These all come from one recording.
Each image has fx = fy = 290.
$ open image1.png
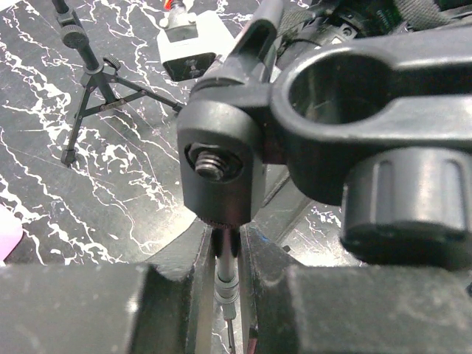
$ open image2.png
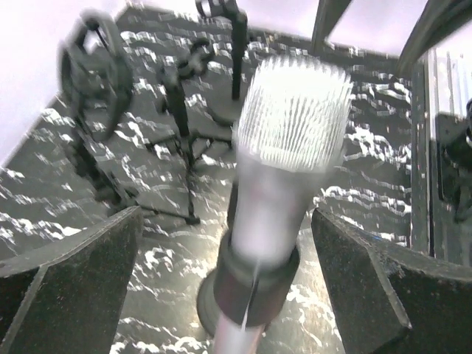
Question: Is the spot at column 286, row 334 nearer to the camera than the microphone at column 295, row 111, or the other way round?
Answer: The microphone at column 295, row 111.

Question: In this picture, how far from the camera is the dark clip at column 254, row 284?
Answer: Around 141 mm.

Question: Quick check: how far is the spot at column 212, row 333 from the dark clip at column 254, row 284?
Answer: Around 287 mm.

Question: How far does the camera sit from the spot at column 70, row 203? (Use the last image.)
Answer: Around 478 mm.

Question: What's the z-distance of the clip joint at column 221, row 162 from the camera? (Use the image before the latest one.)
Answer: Around 66 mm.

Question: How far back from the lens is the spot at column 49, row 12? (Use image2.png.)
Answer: Around 533 mm.

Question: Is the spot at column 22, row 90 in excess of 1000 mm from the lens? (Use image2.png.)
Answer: No.

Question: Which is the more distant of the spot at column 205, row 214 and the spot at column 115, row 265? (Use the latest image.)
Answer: The spot at column 205, row 214.

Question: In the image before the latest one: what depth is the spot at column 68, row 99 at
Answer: Around 413 mm.

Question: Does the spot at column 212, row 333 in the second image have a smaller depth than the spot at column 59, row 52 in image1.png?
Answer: Yes.

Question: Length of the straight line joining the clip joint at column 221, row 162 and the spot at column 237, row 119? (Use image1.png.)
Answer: Around 11 mm.

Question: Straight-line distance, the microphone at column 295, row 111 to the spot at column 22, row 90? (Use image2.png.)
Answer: Around 587 mm.

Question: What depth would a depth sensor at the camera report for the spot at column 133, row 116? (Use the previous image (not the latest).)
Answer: Around 411 mm.

